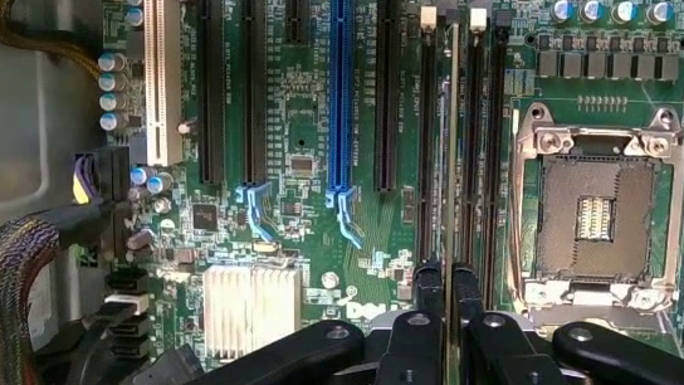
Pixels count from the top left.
How far should the jaws open to grab the empty processor socket seen at (591, 204)?
A: 26 mm
B: 48 mm

B: 48 mm

Estimate the distance between the camera and the empty processor socket seen at (591, 204).
A: 105 mm
B: 49 mm
C: 223 mm

C: 223 mm

